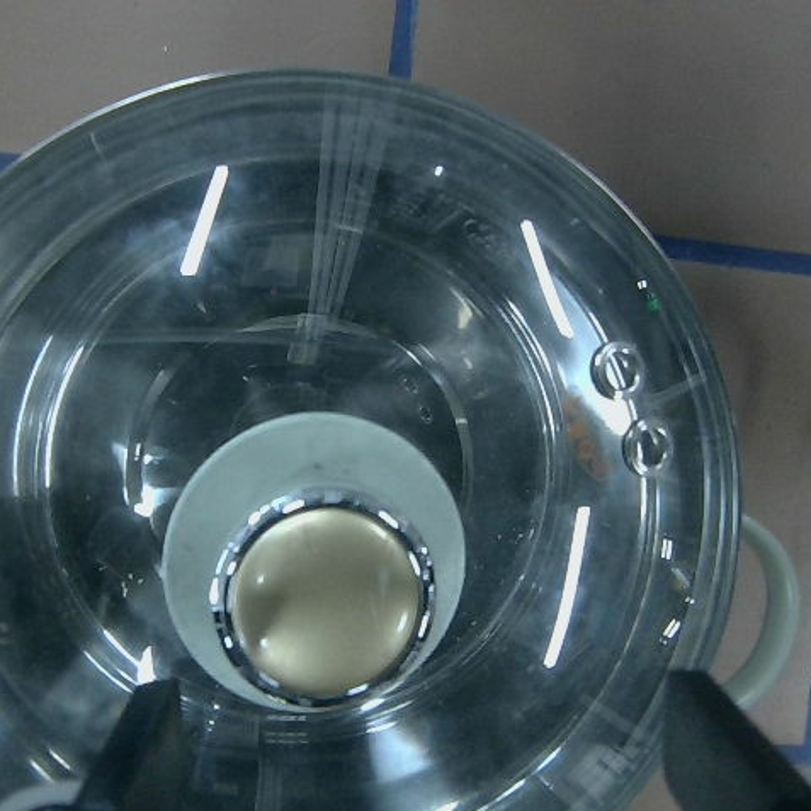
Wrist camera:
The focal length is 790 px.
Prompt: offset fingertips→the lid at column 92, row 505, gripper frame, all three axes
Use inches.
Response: 4.1 inches to the left, 0.5 inches up and 4.5 inches forward to reach the lid.

